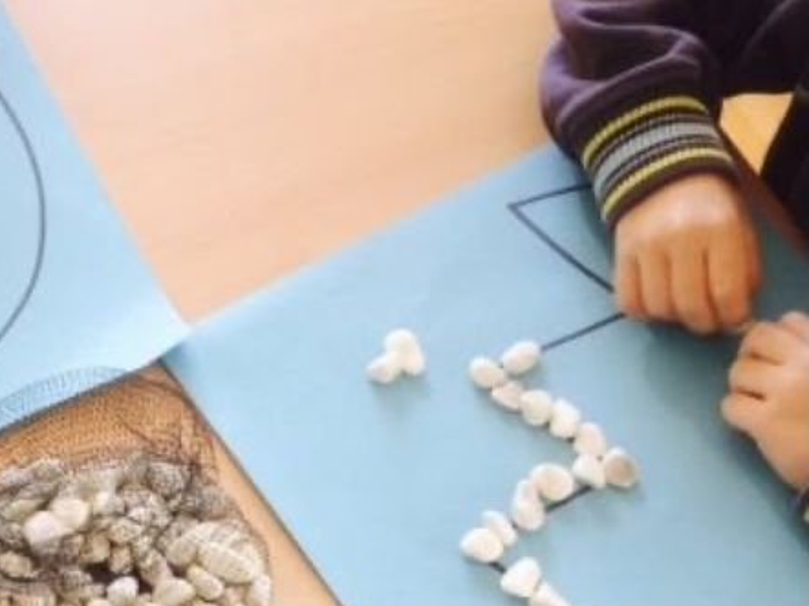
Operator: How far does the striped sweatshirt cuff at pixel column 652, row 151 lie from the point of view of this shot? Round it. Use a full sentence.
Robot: Seen from the camera, the striped sweatshirt cuff at pixel column 652, row 151 lies at a depth of 106 centimeters.
